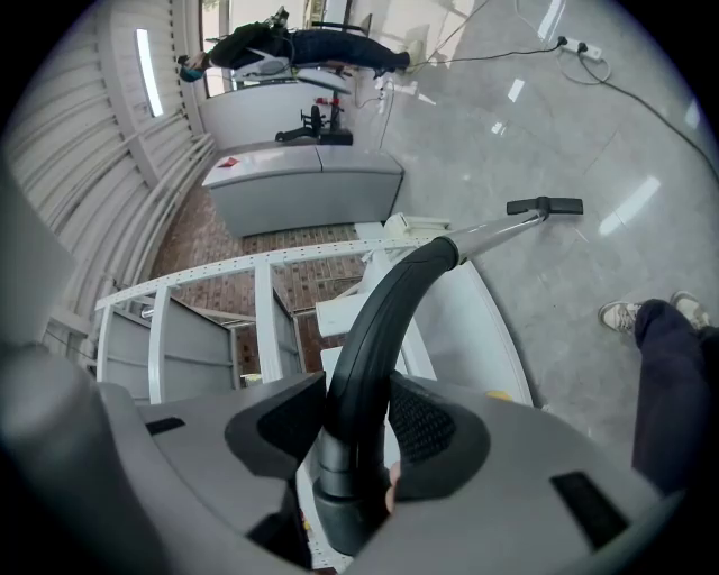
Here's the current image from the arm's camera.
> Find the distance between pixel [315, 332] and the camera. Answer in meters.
1.093 m
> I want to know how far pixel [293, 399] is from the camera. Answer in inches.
2.8 in
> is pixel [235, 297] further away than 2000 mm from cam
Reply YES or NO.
NO
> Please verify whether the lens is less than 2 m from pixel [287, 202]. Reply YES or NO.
YES
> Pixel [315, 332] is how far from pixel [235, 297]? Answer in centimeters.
67.4 cm
